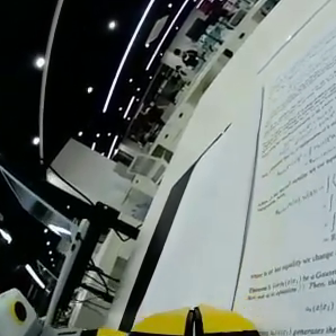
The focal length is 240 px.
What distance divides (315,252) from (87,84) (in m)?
5.152

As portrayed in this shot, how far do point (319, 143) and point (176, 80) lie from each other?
18.385 feet

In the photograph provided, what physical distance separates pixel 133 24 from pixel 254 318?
217.60 inches

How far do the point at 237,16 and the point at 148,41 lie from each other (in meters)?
2.725

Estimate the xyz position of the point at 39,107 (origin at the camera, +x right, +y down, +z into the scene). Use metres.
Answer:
(-2.017, -1.016, 3.310)

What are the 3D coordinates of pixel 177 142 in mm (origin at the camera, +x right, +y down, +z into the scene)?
(114, -312, 2909)

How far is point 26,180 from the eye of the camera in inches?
19.38

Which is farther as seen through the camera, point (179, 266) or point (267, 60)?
point (267, 60)

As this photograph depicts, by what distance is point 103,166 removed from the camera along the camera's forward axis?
15.388 ft

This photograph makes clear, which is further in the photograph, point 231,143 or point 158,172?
point 158,172

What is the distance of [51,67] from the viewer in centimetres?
298.0

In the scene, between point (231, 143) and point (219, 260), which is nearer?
point (219, 260)

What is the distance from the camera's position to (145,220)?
60.0cm

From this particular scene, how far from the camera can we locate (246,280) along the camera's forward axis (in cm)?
10.5

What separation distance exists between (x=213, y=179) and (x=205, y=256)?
0.107m

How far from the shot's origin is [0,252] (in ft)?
4.504

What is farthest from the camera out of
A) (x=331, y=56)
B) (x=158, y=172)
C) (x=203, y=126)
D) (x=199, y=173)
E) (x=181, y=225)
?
(x=158, y=172)

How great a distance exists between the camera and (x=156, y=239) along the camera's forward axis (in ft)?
1.236

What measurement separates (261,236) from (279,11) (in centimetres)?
69.3

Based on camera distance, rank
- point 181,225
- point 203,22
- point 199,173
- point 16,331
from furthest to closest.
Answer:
point 203,22 → point 199,173 → point 181,225 → point 16,331

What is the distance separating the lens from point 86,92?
472.4cm

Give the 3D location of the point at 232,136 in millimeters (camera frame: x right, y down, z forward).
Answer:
(75, -38, 273)

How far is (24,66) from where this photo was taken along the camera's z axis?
8.587 ft
